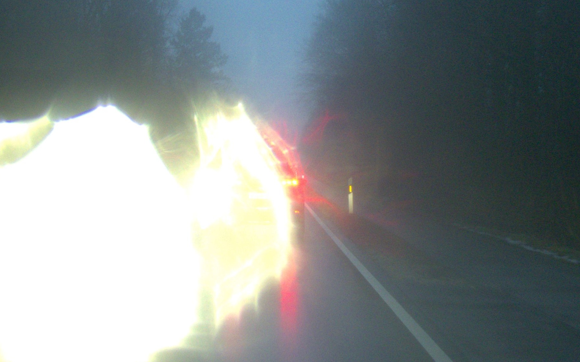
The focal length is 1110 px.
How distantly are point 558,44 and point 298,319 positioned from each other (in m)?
14.3

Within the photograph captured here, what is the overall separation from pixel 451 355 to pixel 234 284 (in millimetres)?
13019

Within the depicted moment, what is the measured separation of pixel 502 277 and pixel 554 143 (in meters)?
29.9

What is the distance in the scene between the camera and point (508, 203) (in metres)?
40.2

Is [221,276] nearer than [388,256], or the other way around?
[388,256]

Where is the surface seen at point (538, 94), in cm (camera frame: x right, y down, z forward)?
(816, -283, 3647)

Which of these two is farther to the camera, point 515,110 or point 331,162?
point 515,110

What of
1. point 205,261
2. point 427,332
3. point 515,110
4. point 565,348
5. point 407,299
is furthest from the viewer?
point 515,110

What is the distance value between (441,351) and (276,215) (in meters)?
12.6

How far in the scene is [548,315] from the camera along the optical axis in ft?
39.0

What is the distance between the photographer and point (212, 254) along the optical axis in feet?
70.4

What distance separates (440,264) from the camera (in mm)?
16979

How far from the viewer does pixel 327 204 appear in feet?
71.0

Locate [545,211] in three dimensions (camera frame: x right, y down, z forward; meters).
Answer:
(7.77, 0.93, 33.84)

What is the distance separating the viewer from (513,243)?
901 inches

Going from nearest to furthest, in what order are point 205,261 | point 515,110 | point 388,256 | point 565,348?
point 565,348
point 388,256
point 205,261
point 515,110

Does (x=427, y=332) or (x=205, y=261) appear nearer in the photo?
(x=427, y=332)

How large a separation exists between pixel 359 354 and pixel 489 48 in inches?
1381

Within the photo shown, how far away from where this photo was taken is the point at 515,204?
40.2 metres

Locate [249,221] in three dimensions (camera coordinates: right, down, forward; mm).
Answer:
(-786, 771, 21501)

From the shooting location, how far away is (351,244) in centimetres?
1978

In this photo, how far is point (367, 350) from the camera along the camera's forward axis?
28.9ft

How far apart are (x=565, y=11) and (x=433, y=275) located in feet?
60.2
